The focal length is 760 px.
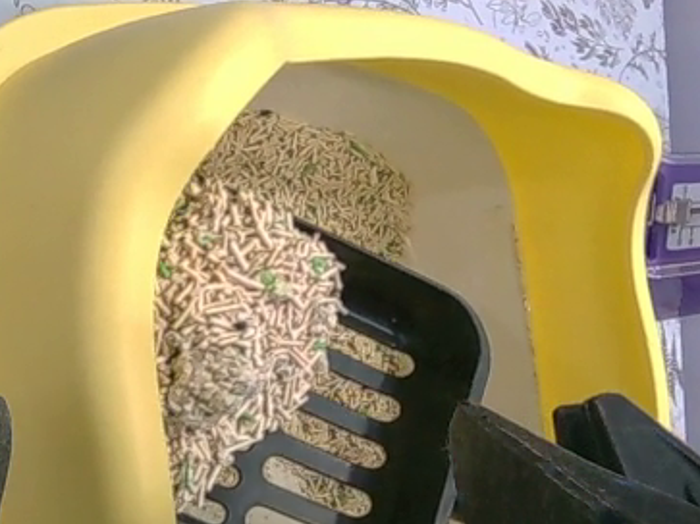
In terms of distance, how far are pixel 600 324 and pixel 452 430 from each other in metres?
0.193

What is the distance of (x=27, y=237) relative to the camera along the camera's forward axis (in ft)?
0.523

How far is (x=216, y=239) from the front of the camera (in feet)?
0.675

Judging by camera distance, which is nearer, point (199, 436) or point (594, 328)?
point (199, 436)

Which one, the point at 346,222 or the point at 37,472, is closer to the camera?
the point at 37,472

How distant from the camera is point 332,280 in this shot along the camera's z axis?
0.233m

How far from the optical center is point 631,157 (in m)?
0.294

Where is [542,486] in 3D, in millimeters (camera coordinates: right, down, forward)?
(27, 32, 109)

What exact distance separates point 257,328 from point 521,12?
1.328ft

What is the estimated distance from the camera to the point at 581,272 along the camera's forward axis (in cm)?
33.1

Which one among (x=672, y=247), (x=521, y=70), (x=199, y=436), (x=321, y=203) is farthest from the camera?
(x=672, y=247)

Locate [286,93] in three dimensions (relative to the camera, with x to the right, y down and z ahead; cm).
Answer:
(-2.7, -7.0, 32.1)

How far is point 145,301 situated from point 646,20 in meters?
0.634

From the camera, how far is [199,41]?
0.517 feet

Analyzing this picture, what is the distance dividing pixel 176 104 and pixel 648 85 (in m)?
0.598

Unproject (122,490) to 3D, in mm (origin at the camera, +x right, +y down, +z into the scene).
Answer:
(-45, 45, 143)

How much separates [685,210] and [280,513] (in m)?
0.357

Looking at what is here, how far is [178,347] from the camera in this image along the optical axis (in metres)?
0.197

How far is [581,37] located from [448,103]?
0.318 meters

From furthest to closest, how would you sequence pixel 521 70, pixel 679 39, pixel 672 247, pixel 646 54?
pixel 679 39, pixel 646 54, pixel 672 247, pixel 521 70

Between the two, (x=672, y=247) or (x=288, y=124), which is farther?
(x=672, y=247)

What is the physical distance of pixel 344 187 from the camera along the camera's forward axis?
0.362m

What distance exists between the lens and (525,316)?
361mm
